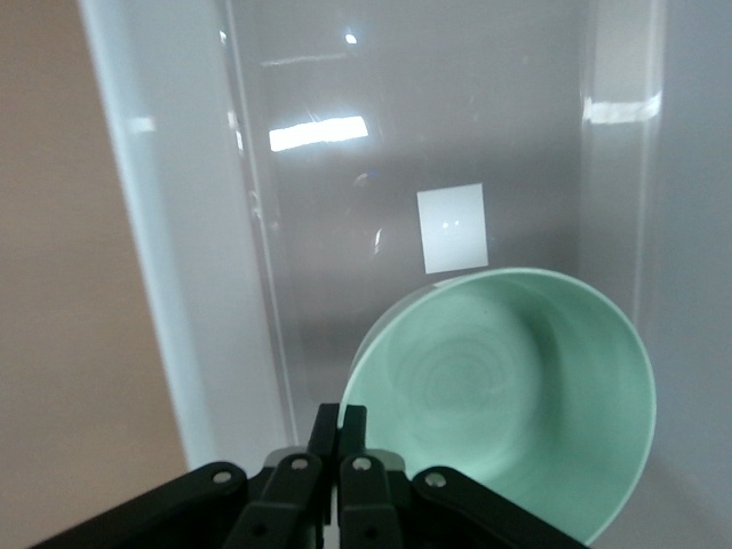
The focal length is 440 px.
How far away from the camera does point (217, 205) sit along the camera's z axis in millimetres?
236

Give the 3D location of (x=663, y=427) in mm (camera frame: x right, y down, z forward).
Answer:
(182, 92, 272)

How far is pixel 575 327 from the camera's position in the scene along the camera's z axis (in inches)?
7.46

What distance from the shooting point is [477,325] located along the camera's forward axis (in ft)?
0.728

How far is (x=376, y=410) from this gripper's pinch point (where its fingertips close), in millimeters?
54

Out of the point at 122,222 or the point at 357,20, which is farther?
the point at 122,222

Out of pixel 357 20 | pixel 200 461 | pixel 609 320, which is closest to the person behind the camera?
pixel 609 320

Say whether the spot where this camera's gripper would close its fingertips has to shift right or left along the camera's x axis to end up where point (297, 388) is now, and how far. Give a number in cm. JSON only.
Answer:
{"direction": "left", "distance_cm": 3.3}

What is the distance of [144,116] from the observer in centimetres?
22.7

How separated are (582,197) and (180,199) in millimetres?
216

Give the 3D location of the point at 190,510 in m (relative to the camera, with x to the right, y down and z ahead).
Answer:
(-0.040, 0.052, 0.098)

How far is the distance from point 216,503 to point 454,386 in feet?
0.493

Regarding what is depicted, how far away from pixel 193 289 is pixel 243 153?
81 mm

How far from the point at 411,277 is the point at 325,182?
7.0 centimetres

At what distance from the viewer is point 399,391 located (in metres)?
0.227

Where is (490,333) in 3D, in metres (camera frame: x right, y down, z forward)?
(0.060, 0.027, 0.223)

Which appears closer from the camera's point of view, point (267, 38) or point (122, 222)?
point (267, 38)

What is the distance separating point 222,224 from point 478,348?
0.491 ft

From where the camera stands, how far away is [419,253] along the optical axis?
0.809 feet

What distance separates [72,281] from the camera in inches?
9.91

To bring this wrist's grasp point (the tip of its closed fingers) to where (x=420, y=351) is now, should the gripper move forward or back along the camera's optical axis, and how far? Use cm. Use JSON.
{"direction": "forward", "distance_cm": 6.1}

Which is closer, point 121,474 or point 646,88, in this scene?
point 646,88

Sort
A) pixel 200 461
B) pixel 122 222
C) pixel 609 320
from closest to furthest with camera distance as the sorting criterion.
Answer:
pixel 609 320 < pixel 122 222 < pixel 200 461

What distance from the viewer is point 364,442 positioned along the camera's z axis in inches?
5.30

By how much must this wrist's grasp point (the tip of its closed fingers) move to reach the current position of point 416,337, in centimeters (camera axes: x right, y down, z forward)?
(3.4, -3.3, 5.8)

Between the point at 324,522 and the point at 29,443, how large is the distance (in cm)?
25.9

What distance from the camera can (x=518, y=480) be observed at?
0.212 metres
